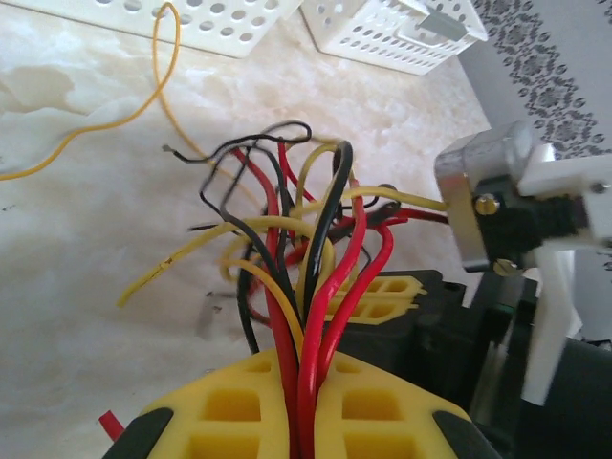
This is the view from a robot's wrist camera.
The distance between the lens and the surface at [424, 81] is 0.475 m.
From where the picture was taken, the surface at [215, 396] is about 0.070 m away.
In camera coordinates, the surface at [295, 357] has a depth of 0.073 m.
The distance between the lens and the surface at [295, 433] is 0.065 m.
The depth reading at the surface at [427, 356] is 0.129 m.
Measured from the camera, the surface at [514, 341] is 0.127 m away.
